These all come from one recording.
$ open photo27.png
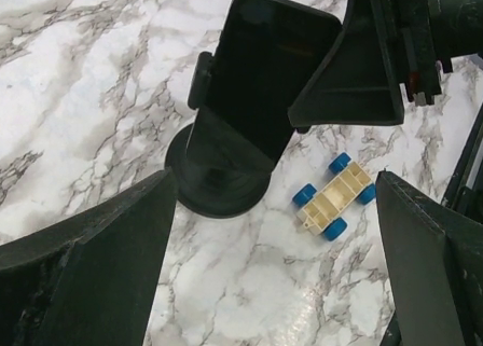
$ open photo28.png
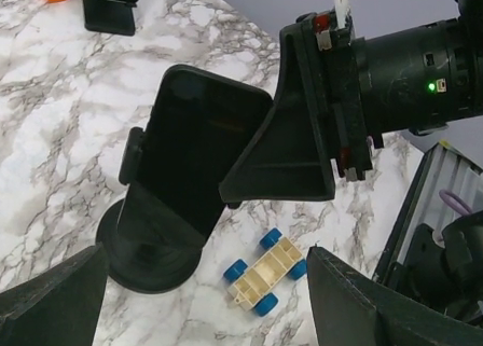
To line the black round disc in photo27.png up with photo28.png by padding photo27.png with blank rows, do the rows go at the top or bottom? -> top
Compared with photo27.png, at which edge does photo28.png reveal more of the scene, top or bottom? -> top
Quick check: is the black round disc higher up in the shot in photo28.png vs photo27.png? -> no
